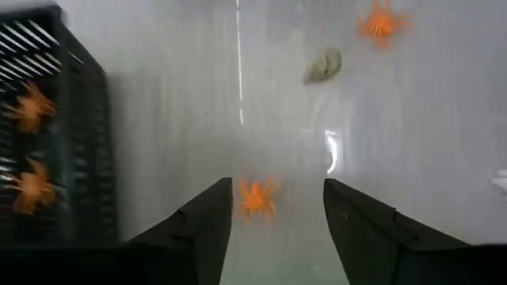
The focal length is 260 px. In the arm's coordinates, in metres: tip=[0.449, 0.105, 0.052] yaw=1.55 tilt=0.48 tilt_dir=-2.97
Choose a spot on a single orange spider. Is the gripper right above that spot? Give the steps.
Single orange spider: pixel (257, 197)
Going straight down, the gripper lands at: (280, 185)
Gap right in the image ≈ -0.014 m
Gap up in the image ≈ -0.007 m
Image right, in the arm's axes = (cos(yaw), sin(yaw)) = (cos(1.55), sin(1.55)) = (0.021, 1.000)
Image up, in the arm's axes = (-sin(yaw), cos(yaw)) = (-1.000, 0.021)
Move = gap right × image right + gap up × image up = -0.014 × (0.021, 1.000) + (-0.007) × (-1.000, 0.021) = (0.007, -0.014) m
New position = tip + move = (0.449, 0.105) + (0.007, -0.014) = (0.456, 0.091) m
Length of the move = √(0.007² + (-0.014)²) = 0.016 m
Lined up (within 0.02 m)? 0.016 < 0.02, so yes
